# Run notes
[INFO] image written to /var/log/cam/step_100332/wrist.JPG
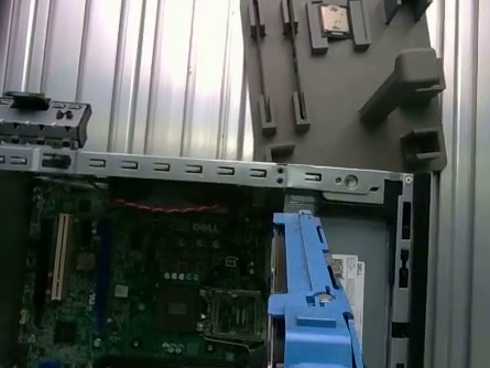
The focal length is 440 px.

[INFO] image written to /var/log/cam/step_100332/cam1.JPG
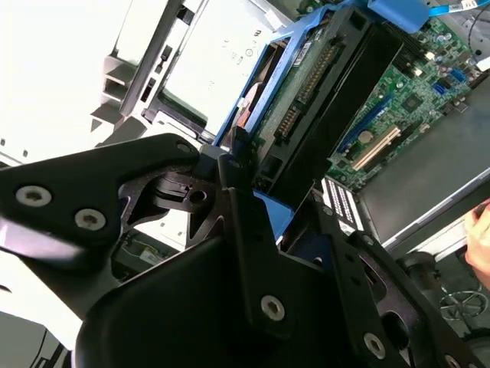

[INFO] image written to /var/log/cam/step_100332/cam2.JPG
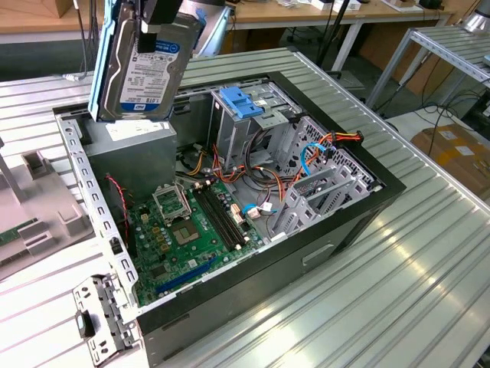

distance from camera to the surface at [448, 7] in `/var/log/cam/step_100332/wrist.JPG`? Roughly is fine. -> Around 491 mm.
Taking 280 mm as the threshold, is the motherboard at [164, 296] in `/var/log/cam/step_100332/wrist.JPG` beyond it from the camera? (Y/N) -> Y.
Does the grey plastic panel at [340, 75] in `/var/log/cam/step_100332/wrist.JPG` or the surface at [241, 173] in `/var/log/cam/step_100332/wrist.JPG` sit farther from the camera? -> The grey plastic panel at [340, 75] in `/var/log/cam/step_100332/wrist.JPG`.
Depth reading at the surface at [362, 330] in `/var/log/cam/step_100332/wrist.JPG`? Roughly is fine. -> Around 297 mm.
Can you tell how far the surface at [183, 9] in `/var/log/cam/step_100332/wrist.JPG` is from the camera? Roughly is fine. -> Around 499 mm.
